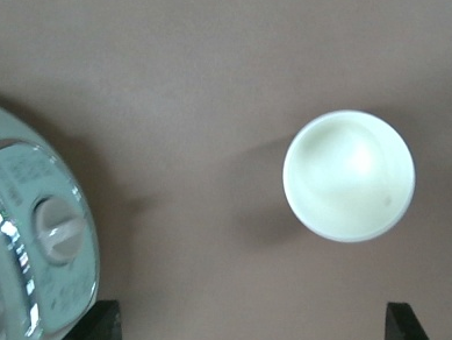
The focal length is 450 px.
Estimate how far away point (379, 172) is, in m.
0.293
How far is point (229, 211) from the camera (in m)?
0.350
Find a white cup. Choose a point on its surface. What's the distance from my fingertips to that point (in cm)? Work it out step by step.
Where the fingertips would meet: pixel (253, 327), depth ≈ 16.4 cm
White cup: pixel (349, 168), depth ≈ 30.6 cm
Forward = object depth − fingertip depth = 30.6 − 16.4 = 14.2 cm
Right of the fingertips ≈ 5.6 cm
Down from the fingertips ≈ -5.4 cm
Straight-line distance = √(forward² + right² + down²) = √(14.2² + 5.6² + (-5.4)²) = 16.2 cm
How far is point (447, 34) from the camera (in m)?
0.334
